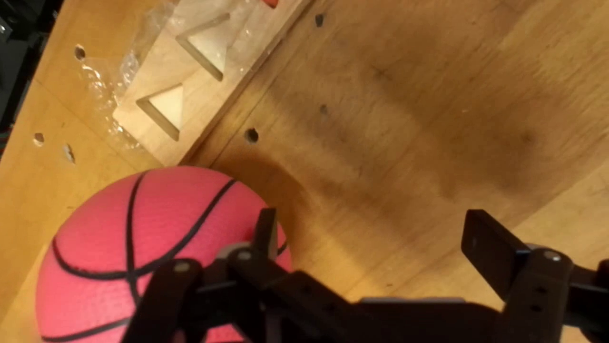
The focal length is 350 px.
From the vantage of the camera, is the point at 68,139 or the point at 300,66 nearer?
the point at 300,66

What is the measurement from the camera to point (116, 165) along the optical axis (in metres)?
0.251

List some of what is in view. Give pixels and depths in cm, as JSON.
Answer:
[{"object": "wooden board", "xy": [190, 91], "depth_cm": 20.0}, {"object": "ball", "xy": [162, 214], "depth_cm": 15.3}]

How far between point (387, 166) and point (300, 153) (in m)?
0.052

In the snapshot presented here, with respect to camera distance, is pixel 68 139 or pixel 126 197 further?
pixel 68 139

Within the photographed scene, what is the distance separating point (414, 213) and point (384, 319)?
0.399 feet

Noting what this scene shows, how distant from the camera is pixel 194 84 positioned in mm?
198

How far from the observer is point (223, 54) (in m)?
0.190

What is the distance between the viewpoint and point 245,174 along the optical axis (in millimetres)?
224

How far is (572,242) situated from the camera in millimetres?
181

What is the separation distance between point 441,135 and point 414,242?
0.064 metres

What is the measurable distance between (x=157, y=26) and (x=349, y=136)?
0.133 m

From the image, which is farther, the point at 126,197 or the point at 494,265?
the point at 126,197

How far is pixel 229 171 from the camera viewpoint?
227 mm

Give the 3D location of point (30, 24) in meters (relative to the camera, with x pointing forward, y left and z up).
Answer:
(0.360, 0.285, 0.154)

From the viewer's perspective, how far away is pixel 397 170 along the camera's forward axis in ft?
0.644

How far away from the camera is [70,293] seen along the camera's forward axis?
0.459ft

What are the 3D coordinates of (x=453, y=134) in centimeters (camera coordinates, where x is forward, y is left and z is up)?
(18.3, -7.7, 2.0)
